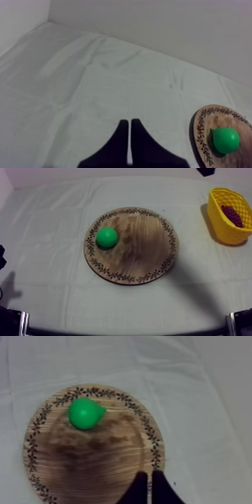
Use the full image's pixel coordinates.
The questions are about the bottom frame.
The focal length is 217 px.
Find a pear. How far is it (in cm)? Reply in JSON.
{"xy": [85, 413], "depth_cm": 40.3}
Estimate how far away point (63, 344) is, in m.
0.489
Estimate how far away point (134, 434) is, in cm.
48.6
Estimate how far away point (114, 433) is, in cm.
46.9
